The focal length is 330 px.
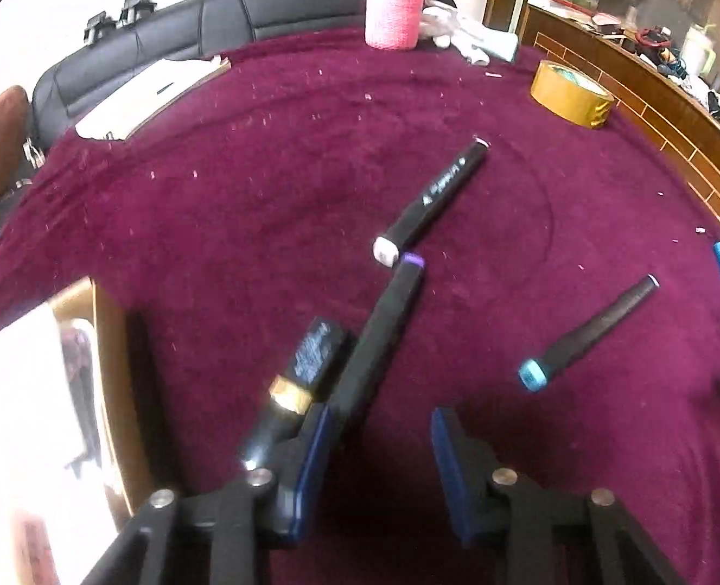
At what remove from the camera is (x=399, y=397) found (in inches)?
5.66

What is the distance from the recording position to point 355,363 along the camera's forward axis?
5.41 inches

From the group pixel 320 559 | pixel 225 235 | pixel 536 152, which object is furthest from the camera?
pixel 536 152

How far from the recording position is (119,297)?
0.173 m

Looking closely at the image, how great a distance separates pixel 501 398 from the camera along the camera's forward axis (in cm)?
14.2

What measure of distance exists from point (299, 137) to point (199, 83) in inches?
9.56

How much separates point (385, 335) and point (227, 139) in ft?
0.756

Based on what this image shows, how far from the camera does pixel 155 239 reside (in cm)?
19.6

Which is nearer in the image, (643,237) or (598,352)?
(598,352)

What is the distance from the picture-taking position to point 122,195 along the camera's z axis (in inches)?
8.91

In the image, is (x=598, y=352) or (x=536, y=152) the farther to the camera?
(x=536, y=152)

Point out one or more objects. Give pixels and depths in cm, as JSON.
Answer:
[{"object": "black lighter", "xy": [301, 377], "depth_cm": 13.1}, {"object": "purple-capped marker", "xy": [378, 335], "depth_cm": 14.5}, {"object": "white-capped marker", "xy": [431, 199], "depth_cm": 19.3}]

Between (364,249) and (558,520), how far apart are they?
6.31 inches

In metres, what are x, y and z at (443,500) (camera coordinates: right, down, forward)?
(0.035, 0.087, 0.118)

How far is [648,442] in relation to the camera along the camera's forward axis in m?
0.123

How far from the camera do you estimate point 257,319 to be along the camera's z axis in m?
0.164

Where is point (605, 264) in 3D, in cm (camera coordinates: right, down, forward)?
(17.3, -2.5, 19.0)

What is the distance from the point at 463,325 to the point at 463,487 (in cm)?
10.3
